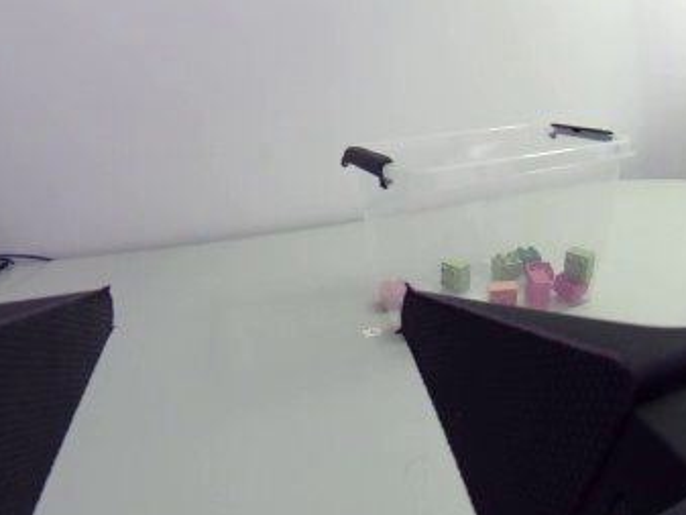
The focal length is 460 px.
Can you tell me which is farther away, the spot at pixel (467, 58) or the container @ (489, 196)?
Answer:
spot at pixel (467, 58)
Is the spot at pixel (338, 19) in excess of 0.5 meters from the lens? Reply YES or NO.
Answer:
YES.
